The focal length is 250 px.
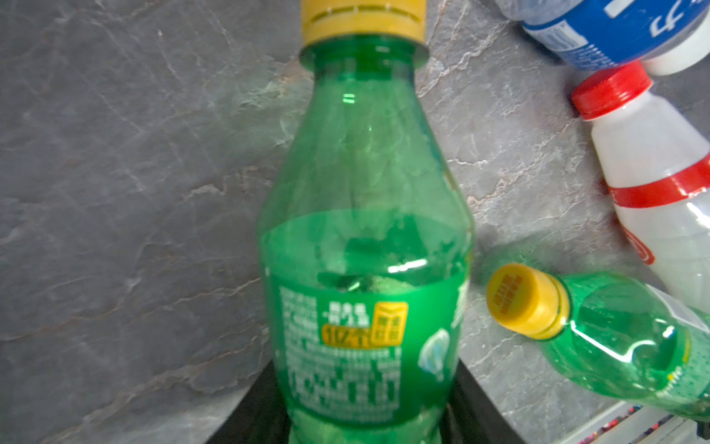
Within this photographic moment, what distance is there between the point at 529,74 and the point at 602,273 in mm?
112

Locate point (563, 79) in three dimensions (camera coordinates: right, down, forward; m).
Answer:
(0.127, -0.081, 0.156)

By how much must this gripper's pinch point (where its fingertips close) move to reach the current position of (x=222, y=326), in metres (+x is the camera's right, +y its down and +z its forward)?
(-0.059, -0.007, 0.015)

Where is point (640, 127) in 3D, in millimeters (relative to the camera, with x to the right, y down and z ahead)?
(154, -47, 137)

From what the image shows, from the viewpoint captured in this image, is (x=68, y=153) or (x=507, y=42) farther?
(x=507, y=42)

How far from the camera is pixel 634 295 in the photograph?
11.9 cm

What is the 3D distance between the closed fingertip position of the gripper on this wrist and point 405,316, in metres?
0.055

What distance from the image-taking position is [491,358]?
15.6cm

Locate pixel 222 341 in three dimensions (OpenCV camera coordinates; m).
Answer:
(-0.060, 0.050, 0.109)

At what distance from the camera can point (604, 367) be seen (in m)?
0.115

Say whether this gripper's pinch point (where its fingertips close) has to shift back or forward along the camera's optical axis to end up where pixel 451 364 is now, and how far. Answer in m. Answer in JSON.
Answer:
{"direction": "back", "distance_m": 0.030}

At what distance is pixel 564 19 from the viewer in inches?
4.44

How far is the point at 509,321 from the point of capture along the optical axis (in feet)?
0.383

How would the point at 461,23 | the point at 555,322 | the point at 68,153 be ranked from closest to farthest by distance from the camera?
the point at 68,153, the point at 555,322, the point at 461,23

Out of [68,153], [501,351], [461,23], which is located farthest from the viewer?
[501,351]

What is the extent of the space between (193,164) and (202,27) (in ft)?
0.166

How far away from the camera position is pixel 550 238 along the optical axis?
0.163 metres

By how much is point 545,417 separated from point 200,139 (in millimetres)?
262

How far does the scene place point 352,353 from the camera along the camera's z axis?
53mm

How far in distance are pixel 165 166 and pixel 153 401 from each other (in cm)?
9.0

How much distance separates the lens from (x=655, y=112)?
135 millimetres

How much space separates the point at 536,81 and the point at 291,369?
0.188 m

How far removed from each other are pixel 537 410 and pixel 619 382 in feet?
0.253

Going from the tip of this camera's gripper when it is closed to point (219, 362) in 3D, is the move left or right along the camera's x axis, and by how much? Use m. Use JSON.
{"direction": "left", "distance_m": 0.061}

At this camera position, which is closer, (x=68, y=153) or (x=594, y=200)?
(x=68, y=153)

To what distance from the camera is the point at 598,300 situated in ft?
0.392
